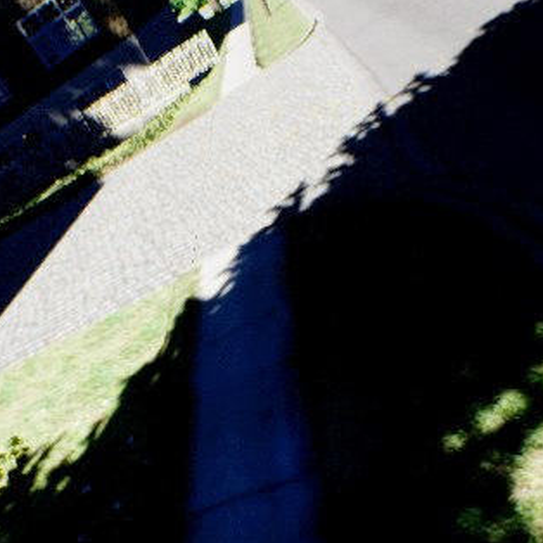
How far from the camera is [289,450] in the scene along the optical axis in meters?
4.03

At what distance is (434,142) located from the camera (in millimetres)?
7351

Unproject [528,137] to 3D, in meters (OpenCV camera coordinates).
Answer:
(2.61, -1.32, 6.32)

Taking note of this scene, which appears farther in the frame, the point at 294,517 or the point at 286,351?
the point at 286,351

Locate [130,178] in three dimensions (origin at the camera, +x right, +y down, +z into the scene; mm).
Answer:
(-3858, -2398, 15115)

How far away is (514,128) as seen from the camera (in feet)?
21.7

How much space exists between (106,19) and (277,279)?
2227cm

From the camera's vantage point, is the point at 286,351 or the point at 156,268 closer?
the point at 286,351

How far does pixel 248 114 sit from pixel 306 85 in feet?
5.11

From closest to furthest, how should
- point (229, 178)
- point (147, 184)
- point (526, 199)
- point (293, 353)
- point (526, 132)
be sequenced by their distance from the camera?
point (293, 353) < point (526, 199) < point (526, 132) < point (229, 178) < point (147, 184)

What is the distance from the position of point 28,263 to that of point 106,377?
8173mm

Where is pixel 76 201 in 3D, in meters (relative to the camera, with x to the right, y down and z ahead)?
(-5.90, -2.02, 16.60)

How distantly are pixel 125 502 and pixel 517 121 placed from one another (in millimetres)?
5778

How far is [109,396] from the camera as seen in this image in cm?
620

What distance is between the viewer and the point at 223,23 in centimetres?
3750

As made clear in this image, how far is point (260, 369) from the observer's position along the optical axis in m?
5.05

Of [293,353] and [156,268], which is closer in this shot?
[293,353]

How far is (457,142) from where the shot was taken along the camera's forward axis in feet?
23.1

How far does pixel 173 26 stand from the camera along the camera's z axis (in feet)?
118

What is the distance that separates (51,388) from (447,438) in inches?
219

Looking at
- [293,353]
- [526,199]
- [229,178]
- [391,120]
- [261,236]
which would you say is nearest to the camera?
[293,353]

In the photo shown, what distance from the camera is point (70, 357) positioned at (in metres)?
7.71

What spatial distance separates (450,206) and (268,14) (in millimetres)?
22176
